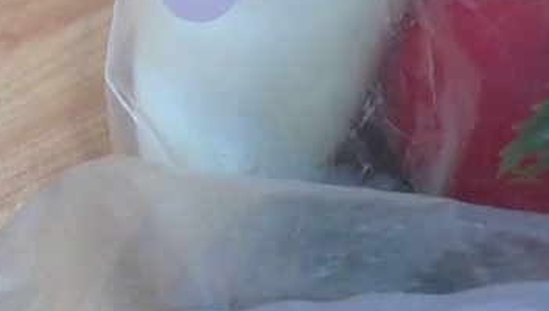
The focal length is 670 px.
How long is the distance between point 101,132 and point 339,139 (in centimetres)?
7.4

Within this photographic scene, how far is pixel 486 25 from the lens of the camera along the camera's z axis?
0.308 ft

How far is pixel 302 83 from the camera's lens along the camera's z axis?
0.115m

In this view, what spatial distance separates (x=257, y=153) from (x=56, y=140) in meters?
0.065

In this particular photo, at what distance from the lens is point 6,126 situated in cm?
16.5

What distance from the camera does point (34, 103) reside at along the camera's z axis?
6.53 inches

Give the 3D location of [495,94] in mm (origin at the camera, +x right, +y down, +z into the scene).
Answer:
(32, -9, 94)

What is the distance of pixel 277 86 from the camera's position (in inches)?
4.61

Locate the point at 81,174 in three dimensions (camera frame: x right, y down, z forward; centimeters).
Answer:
(-4.2, 0.5, 16.2)

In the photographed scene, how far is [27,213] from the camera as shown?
0.535 ft

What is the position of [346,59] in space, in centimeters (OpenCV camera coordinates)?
(1.2, -1.5, 11.0)

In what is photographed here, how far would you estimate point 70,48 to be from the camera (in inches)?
6.59

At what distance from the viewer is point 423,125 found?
103mm

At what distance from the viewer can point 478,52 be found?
9.5 cm
